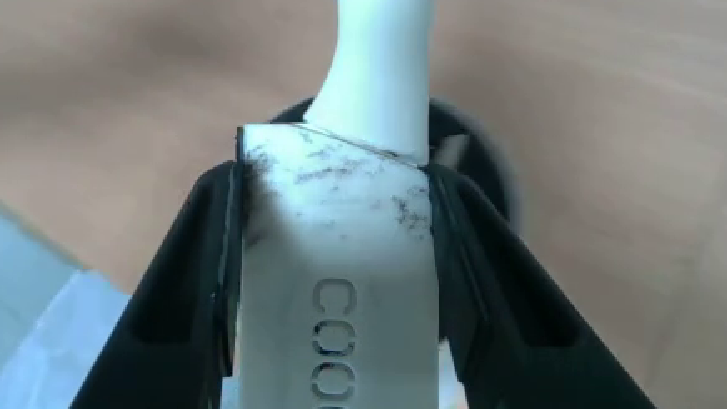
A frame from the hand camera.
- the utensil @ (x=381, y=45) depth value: 0.127m
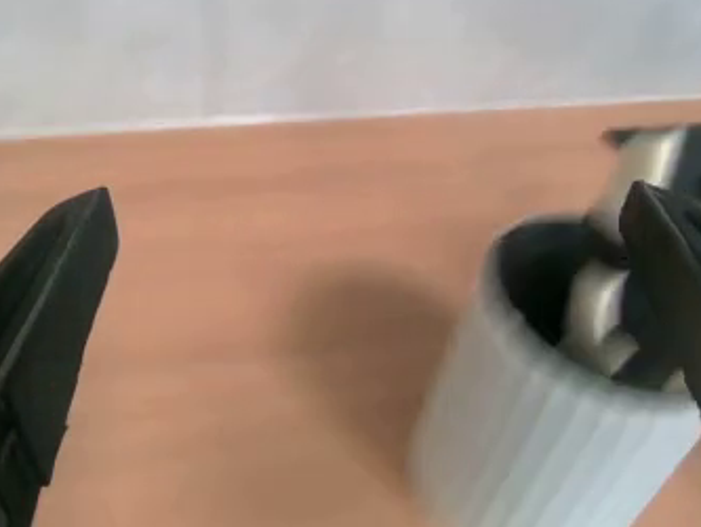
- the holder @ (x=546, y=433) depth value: 0.384m
